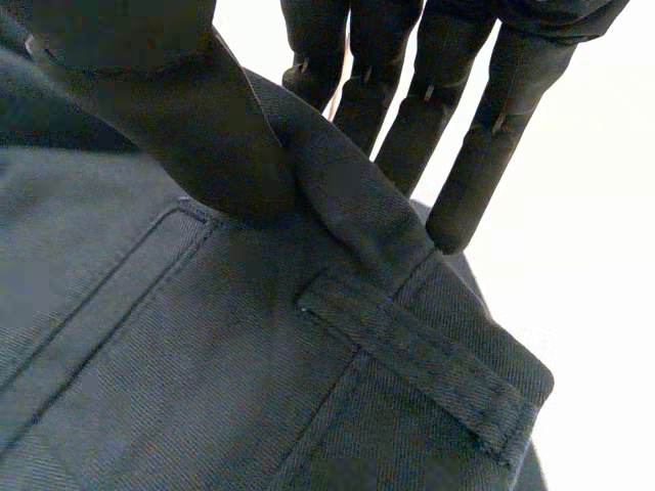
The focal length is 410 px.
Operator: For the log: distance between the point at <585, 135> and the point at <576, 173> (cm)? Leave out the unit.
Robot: 5
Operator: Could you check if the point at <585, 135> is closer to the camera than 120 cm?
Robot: yes
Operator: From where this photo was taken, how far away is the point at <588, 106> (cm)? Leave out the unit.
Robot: 50
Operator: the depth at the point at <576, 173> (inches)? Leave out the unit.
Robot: 20
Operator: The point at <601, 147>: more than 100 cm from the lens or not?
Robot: no
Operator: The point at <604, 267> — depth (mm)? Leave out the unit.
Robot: 491
